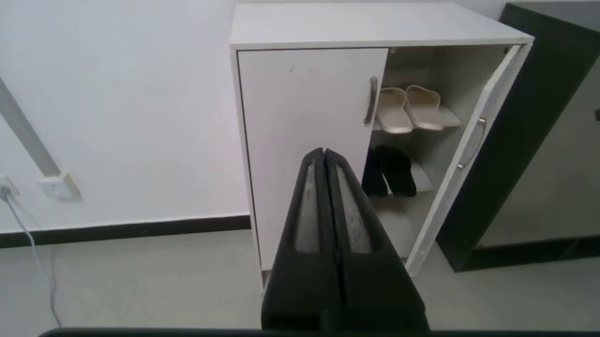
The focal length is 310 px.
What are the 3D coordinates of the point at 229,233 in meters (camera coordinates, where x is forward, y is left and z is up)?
(1.195, 0.271, -0.243)

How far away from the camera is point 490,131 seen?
856 millimetres

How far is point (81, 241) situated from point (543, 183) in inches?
60.55

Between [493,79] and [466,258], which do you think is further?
[466,258]

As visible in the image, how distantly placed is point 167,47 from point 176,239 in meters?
0.721

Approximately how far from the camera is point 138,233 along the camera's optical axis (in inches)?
45.21

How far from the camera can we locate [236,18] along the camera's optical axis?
0.582m

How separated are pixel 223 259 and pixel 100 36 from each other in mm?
783

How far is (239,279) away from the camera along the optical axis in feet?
3.501

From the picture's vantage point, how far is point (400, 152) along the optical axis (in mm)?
952

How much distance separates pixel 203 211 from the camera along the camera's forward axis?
1132 mm

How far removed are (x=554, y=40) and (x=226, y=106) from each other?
0.797 metres

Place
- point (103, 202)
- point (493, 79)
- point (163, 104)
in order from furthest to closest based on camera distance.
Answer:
point (103, 202)
point (163, 104)
point (493, 79)

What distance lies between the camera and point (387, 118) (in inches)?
28.26

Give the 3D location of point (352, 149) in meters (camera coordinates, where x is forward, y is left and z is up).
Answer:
(0.654, -0.114, 0.047)

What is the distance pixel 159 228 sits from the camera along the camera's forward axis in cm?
114.7

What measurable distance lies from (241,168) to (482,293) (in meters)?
0.950

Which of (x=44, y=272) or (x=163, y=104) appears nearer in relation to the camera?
(x=163, y=104)

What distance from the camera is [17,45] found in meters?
0.713

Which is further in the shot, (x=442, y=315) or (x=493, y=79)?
(x=442, y=315)

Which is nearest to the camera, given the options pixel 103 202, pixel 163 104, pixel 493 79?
pixel 493 79

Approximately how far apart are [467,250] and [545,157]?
0.387m

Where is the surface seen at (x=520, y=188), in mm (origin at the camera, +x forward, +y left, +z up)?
(815, -598, -47)
